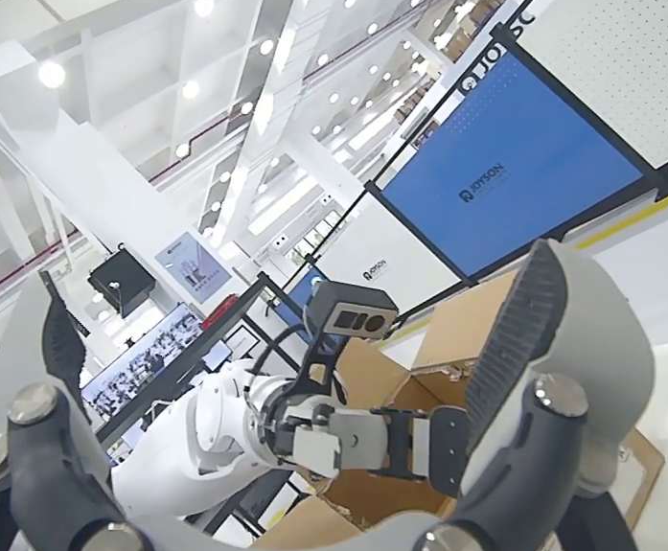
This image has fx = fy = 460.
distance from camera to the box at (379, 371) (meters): 0.754
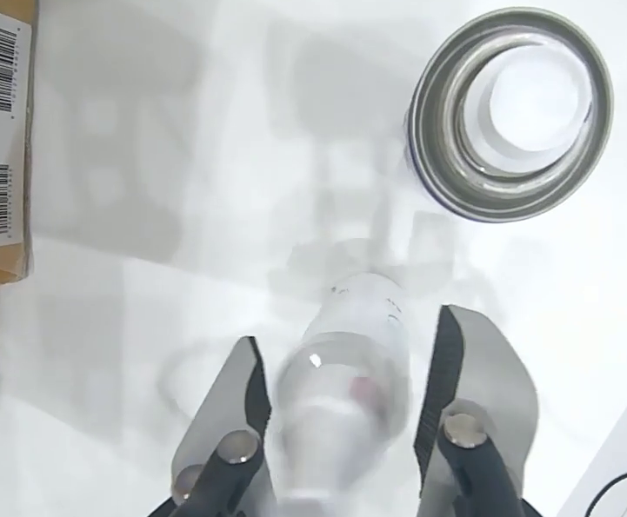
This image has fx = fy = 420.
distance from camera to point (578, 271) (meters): 0.184
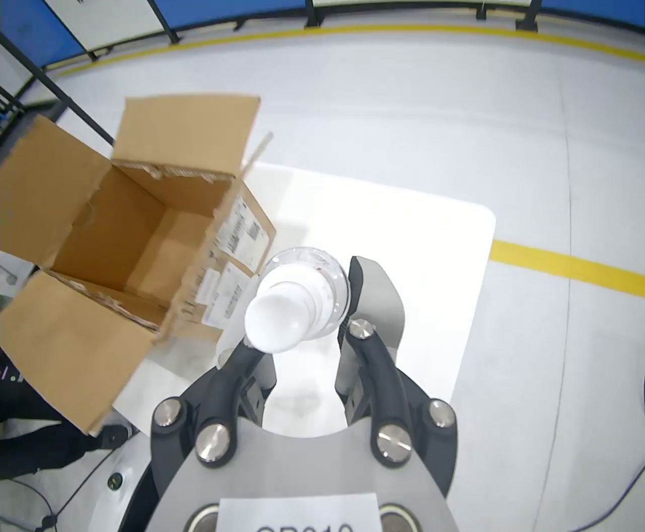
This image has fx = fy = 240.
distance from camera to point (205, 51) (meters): 2.073
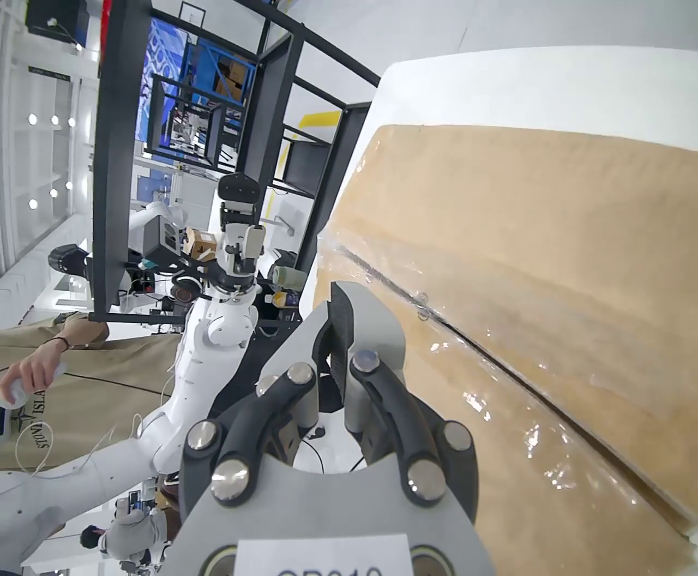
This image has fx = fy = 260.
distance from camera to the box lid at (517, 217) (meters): 0.146
